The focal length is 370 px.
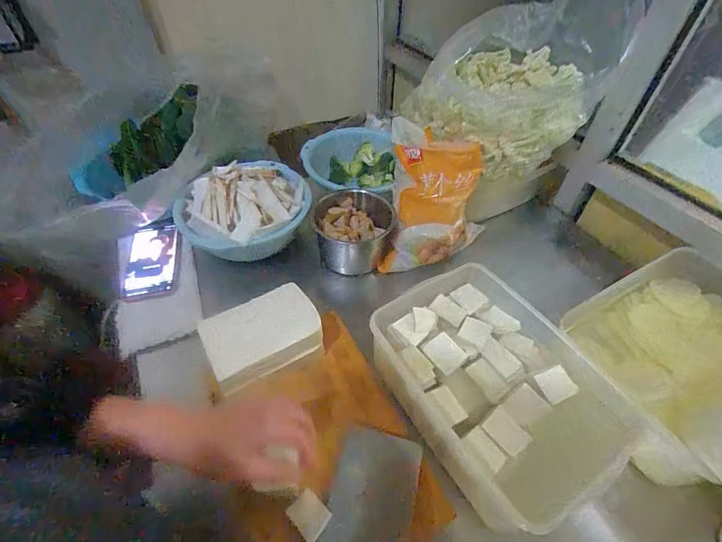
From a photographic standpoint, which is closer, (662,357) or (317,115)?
(662,357)

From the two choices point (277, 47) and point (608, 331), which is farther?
point (277, 47)

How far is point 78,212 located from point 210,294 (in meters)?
0.262

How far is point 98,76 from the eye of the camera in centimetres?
64.3

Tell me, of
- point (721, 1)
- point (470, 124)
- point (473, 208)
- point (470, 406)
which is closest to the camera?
point (470, 406)

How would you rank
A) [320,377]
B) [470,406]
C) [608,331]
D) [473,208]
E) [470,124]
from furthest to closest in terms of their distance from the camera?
[473,208] → [470,124] → [608,331] → [320,377] → [470,406]

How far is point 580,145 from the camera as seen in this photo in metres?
0.655

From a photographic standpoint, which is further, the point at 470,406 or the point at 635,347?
the point at 635,347

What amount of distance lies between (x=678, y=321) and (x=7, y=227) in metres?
1.004

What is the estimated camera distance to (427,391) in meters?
0.418

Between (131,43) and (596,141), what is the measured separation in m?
0.787

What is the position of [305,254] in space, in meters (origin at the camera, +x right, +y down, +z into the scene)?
(-0.090, -0.027, 0.591)

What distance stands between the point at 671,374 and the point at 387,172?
561 mm

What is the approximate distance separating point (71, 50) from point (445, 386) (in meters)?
0.815

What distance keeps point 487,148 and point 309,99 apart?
53.8 cm

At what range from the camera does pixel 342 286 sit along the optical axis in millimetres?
634

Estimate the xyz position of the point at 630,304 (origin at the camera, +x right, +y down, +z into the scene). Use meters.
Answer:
(0.397, 0.049, 0.539)

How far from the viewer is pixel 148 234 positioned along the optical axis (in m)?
0.636

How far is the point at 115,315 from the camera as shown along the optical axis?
54.4cm

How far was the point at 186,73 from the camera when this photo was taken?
76.7 cm

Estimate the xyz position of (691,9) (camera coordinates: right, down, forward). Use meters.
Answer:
(0.448, -0.354, 0.496)

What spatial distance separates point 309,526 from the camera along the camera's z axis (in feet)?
1.218

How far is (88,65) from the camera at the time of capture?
0.632 meters
